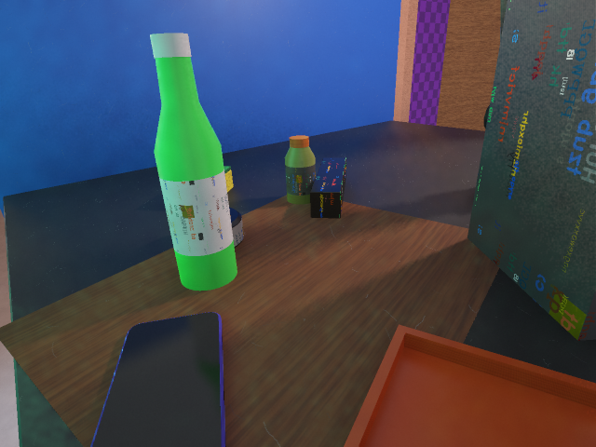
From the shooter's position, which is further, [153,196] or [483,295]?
[153,196]

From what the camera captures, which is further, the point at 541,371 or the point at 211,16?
the point at 211,16

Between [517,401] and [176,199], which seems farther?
[176,199]

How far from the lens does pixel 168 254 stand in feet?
1.429

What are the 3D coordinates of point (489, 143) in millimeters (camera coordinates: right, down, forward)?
(203, -84, 382)

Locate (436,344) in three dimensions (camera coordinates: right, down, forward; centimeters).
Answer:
(10.1, 8.8, 26.2)

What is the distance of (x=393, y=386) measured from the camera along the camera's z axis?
0.800ft

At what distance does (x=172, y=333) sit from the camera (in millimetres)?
294

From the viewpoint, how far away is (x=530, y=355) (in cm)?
26.9

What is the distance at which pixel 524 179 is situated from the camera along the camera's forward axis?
1.079ft

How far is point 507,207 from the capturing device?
0.358 metres

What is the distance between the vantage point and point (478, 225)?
41.4 cm

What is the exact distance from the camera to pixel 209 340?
0.285 metres

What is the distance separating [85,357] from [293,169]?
0.362 m

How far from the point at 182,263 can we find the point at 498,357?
0.918 ft

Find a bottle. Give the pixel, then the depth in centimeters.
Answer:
(299, 170), 54.7 centimeters

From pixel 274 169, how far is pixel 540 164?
1.744 ft

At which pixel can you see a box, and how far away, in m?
[329,188], 0.512 m

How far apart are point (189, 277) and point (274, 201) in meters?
0.254
